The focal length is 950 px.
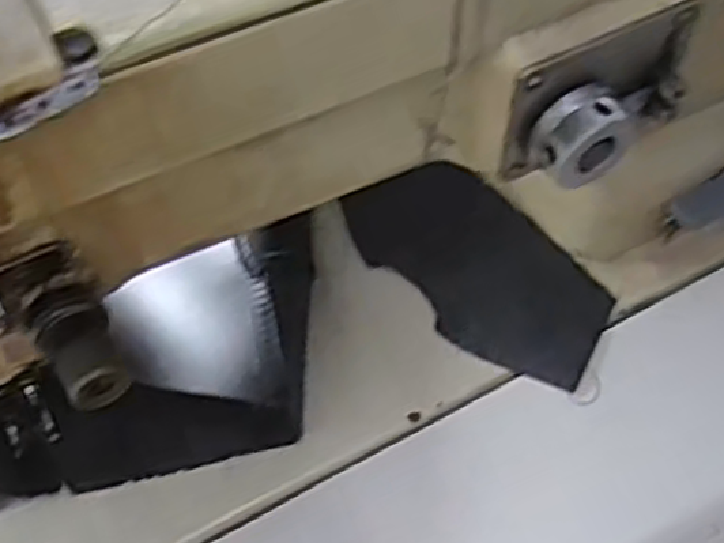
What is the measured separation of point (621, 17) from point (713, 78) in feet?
0.271

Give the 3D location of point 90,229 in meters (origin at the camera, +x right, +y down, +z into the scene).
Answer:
(-0.085, -0.013, 0.302)

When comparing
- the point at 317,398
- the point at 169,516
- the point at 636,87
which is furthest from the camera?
the point at 317,398

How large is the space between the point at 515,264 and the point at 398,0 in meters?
0.212

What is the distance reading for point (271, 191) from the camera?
0.325m

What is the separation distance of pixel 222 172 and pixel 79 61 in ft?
0.231

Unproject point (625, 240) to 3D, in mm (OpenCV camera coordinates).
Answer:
(129, -15, 462)

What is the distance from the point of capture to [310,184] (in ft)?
1.098

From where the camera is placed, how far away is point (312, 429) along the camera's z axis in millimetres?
427

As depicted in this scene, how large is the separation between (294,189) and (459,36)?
0.079 metres

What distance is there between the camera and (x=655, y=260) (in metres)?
0.481

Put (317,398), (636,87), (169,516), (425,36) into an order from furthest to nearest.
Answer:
(317,398), (169,516), (636,87), (425,36)

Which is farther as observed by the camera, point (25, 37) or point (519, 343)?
point (519, 343)

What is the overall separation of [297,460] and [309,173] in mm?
147

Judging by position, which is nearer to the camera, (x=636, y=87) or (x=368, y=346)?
(x=636, y=87)

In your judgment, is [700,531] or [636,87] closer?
[636,87]

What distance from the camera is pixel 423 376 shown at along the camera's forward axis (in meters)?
0.445

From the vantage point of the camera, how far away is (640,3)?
0.326 metres

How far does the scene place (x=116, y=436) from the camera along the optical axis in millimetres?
422

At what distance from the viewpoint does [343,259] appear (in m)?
0.480

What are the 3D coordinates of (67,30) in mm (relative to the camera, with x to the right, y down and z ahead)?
(-74, -61, 243)

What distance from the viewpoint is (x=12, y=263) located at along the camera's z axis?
0.294 m

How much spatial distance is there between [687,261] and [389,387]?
0.540 feet
